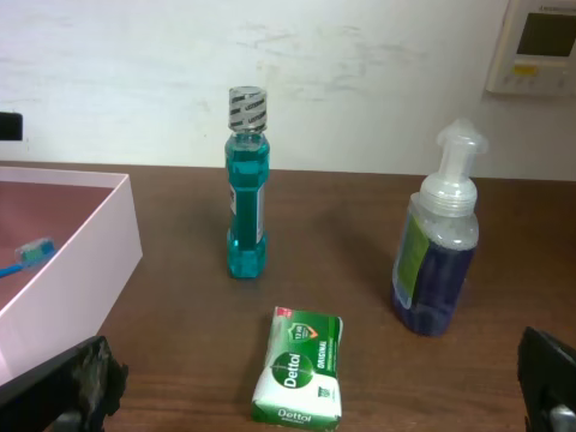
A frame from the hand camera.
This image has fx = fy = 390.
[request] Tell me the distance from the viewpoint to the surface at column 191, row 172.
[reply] Approx. 608mm.
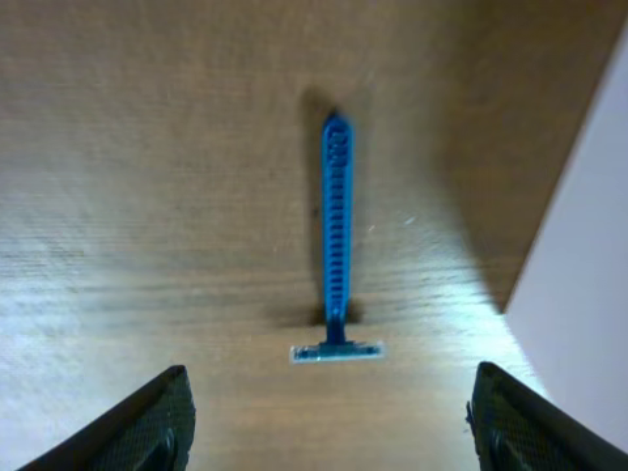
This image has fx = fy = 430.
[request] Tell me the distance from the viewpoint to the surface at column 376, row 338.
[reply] Approx. 216mm.
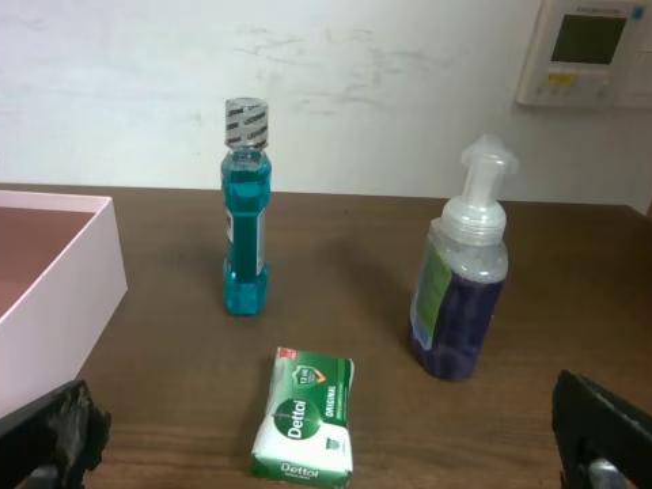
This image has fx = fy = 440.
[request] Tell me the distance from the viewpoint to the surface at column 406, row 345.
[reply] Approx. 370mm.
